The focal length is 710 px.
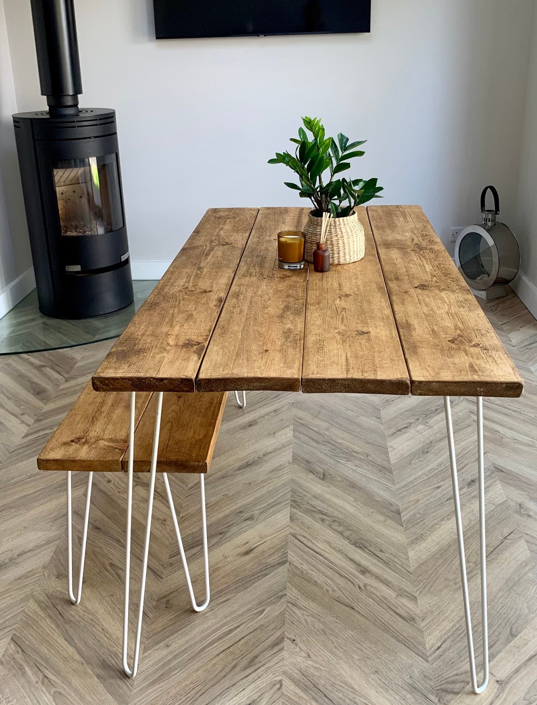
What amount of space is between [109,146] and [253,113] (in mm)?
881

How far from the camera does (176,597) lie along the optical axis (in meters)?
1.87

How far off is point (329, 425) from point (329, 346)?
1182mm

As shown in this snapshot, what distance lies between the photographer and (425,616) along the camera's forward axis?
1.77 meters

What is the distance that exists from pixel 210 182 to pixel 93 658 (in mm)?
2929

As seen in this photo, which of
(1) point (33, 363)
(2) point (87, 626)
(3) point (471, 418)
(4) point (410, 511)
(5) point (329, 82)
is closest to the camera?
(2) point (87, 626)

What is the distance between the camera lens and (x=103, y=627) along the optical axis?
179 centimetres

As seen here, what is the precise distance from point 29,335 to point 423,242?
211 cm

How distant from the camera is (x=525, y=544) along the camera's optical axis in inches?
78.9

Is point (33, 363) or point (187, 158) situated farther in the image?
point (187, 158)

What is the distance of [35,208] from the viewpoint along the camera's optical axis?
138 inches

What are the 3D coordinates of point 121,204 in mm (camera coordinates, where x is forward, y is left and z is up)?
(3719, 767, 775)

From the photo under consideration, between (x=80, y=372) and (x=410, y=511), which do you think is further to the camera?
(x=80, y=372)

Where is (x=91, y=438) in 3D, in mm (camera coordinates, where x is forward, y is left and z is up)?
(1682, 413, -201)

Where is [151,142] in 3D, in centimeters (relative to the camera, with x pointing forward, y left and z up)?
(402, 66, 119)

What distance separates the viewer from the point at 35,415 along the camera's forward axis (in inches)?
110

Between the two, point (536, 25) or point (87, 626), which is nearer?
point (87, 626)

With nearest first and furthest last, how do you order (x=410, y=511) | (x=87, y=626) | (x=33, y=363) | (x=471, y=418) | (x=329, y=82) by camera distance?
(x=87, y=626), (x=410, y=511), (x=471, y=418), (x=33, y=363), (x=329, y=82)

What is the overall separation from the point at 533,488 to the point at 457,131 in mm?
2340

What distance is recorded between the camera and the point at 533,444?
8.20 feet

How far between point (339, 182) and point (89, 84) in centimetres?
244

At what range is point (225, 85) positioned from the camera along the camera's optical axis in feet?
12.7

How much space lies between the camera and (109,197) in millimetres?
3604
